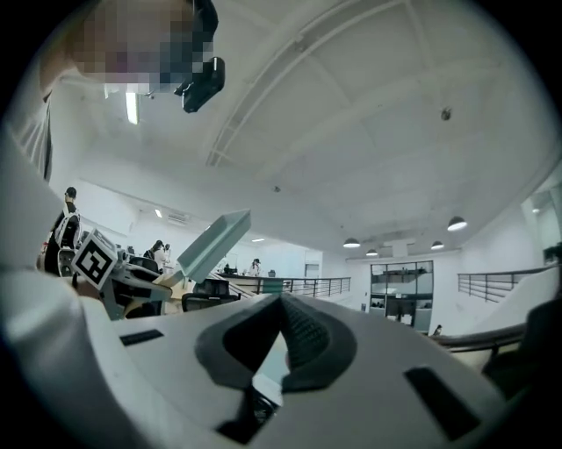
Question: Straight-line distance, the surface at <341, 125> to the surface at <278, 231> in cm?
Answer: approximately 286 centimeters

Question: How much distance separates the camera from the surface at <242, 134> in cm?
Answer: approximately 215 centimeters

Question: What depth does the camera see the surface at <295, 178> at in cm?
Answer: approximately 328 centimeters

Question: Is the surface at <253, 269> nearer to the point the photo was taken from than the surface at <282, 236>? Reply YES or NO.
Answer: NO

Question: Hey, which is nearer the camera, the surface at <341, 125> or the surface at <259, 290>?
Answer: the surface at <341, 125>

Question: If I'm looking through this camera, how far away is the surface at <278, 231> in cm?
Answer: approximately 374 centimeters

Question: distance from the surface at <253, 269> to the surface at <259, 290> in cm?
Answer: approximately 130 centimeters

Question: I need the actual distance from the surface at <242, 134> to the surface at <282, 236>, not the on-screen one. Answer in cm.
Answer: approximately 271 centimeters

